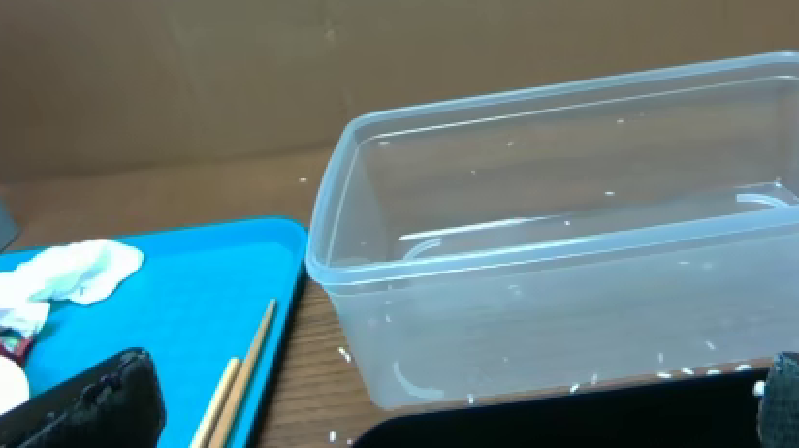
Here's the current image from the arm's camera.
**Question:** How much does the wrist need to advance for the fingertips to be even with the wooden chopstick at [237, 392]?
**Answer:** 7.3 inches

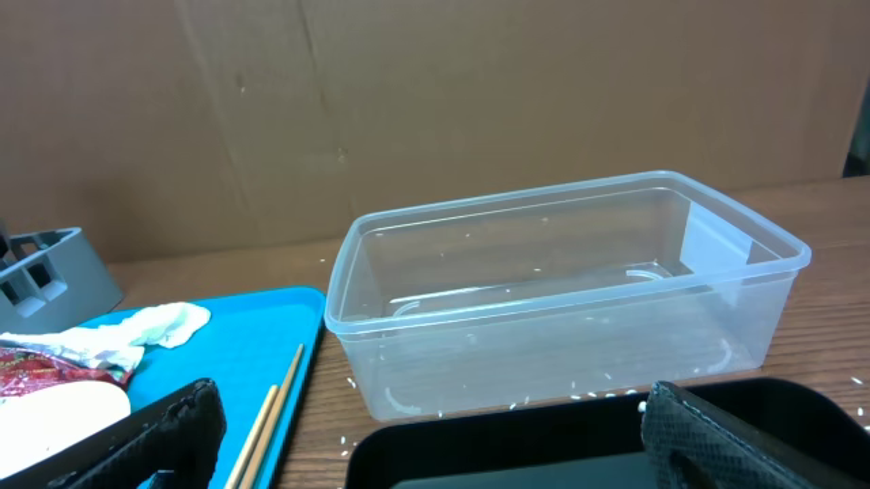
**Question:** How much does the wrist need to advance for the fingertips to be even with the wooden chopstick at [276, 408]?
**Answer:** 7.4 inches

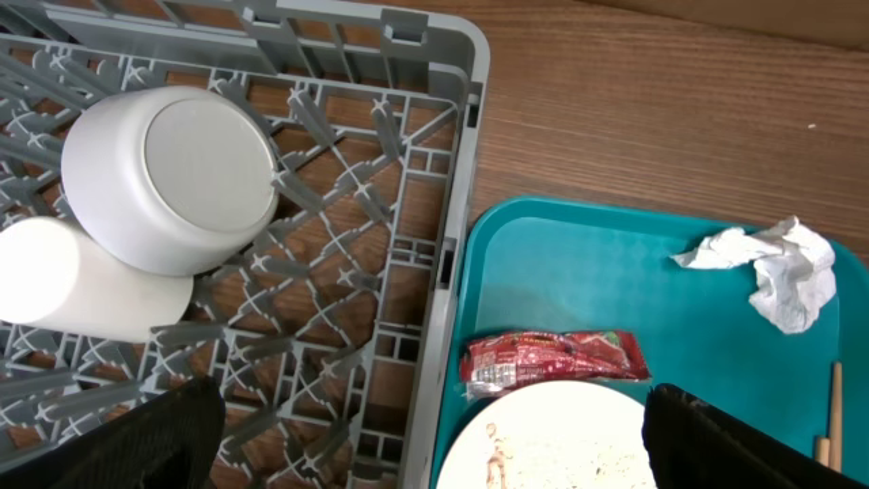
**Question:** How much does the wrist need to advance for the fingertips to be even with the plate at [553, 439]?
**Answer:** 6.0 inches

